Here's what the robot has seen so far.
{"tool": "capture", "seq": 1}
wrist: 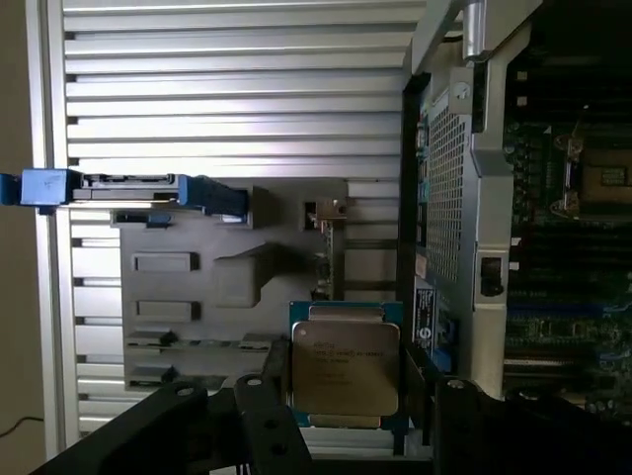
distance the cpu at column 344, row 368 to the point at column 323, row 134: 0.262m.
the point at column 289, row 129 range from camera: 0.358m.
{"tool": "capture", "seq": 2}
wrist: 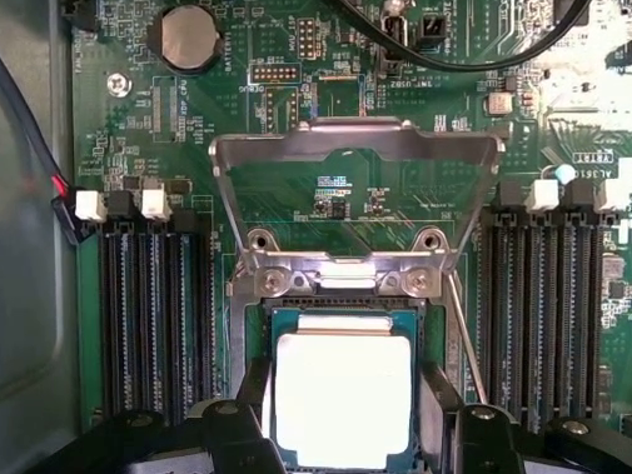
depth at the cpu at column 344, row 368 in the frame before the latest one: 0.137m.
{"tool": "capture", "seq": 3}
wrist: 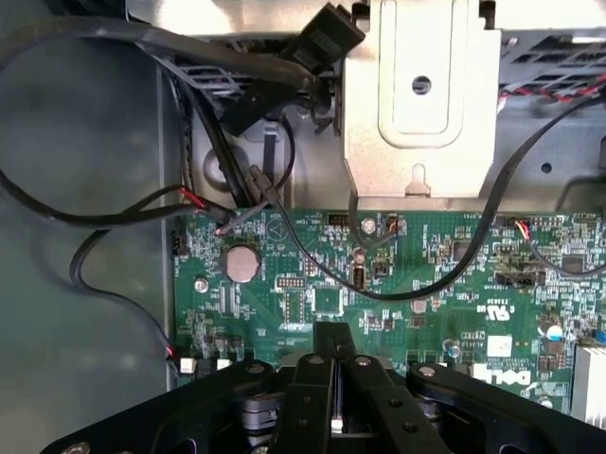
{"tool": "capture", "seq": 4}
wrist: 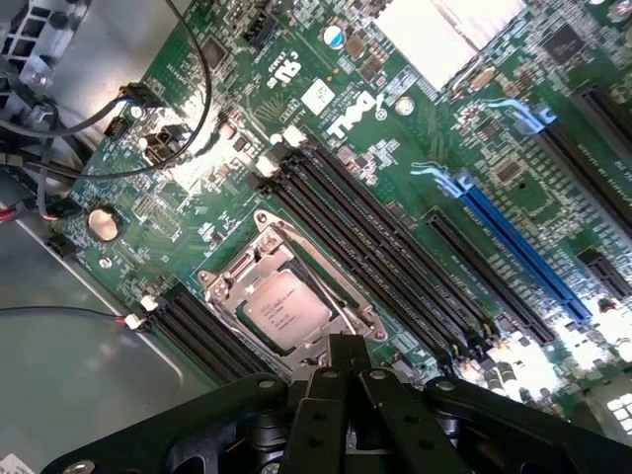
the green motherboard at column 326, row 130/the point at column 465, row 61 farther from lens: The green motherboard at column 326, row 130.
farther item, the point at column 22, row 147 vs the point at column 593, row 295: The point at column 22, row 147.
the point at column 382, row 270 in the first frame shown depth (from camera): 0.363m.
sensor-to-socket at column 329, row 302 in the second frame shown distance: 0.160m.
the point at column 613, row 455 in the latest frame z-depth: 0.073m.
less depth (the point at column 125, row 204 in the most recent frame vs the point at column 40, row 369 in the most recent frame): The point at column 40, row 369 in the most recent frame.
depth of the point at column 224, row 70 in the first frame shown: 0.358m.
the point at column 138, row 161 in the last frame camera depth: 0.224m.
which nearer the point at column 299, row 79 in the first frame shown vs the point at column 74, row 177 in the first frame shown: The point at column 74, row 177 in the first frame shown.
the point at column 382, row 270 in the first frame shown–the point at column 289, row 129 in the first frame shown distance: 0.156m.
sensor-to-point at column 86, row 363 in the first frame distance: 0.386m.
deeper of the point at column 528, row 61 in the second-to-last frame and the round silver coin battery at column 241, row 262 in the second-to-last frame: The round silver coin battery at column 241, row 262 in the second-to-last frame.
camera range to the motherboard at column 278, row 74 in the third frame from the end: 0.163m.
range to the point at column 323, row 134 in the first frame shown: 0.357m.
